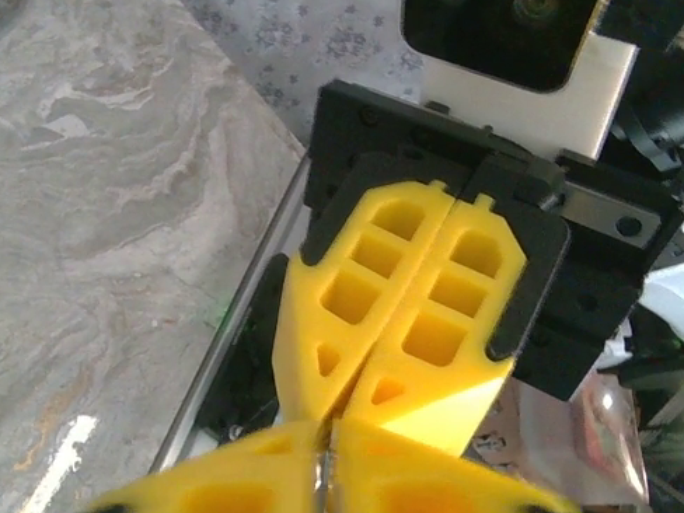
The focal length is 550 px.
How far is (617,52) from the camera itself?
125 mm

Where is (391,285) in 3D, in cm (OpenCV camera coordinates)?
(1.0, 0.6, 11.6)

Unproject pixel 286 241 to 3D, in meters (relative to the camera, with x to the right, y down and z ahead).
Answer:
(-0.060, -0.016, 0.593)

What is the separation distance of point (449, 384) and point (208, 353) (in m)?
0.393

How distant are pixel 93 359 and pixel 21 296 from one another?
0.216 feet

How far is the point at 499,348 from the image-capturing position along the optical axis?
0.357ft

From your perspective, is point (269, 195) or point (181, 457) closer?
point (181, 457)

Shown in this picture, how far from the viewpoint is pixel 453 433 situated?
0.111 m

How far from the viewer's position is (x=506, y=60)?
4.89 inches

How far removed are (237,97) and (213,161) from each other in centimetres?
10.2

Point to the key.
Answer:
(321, 502)

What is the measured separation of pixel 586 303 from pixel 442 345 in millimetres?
63

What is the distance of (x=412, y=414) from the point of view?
0.103 m

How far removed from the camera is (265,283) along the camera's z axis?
543 mm

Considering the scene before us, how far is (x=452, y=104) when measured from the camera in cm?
16.0

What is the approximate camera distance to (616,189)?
14.6 centimetres

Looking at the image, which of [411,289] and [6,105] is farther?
[6,105]

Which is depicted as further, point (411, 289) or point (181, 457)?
point (181, 457)
